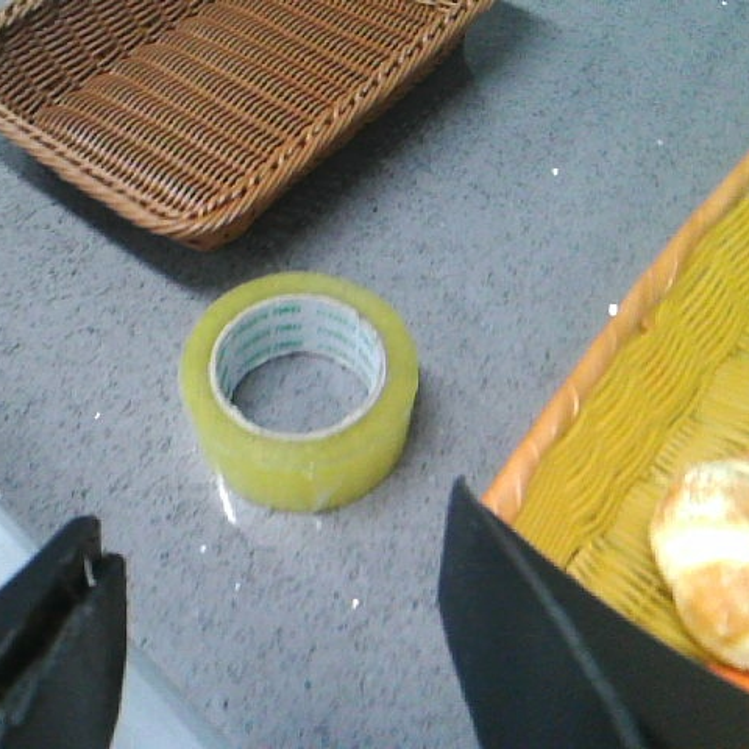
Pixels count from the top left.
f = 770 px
1. Which half of the photo, left or right, would you crop off to keep the part of the yellow basket @ column 663, row 397?
left
2. If this photo were mirrored side-to-side, on which side of centre would the yellow basket @ column 663, row 397 be: right or left?
left
